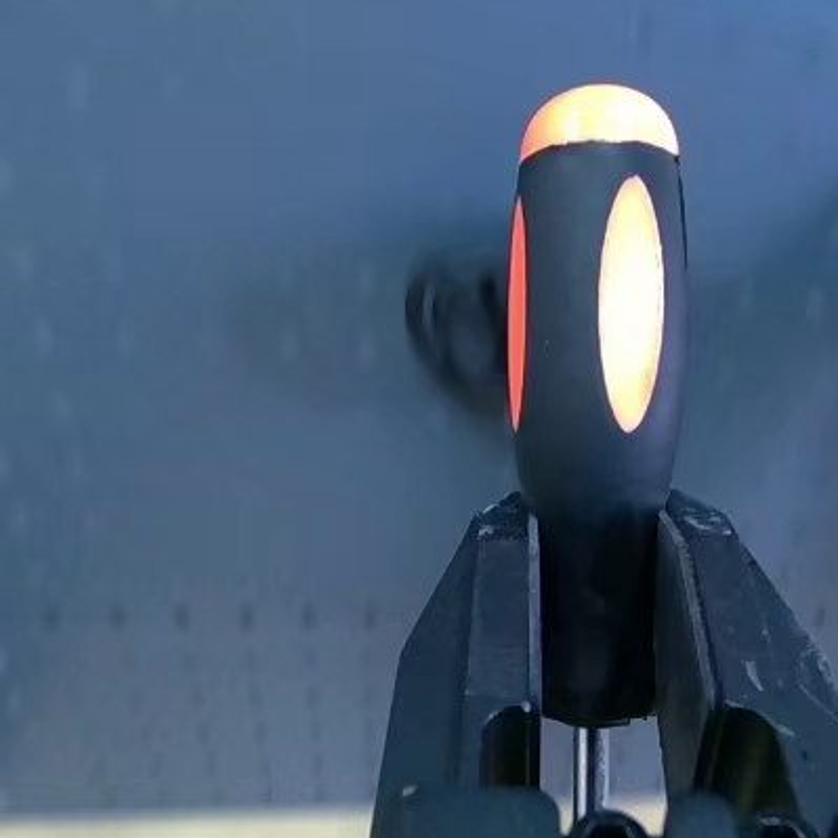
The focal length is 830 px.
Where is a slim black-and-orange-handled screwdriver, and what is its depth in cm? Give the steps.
Location: (595, 360)
Edges: (596, 87), (596, 727)
Size in pixels = 727 - 87 = 640 px
Actual size ≈ 9.0 cm
Distance = focal length × actual size / size in pixels = 830 × 9.0 / 640 = 11.7 cm
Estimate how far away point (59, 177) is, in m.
0.229
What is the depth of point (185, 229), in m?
0.240
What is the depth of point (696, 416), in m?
0.297
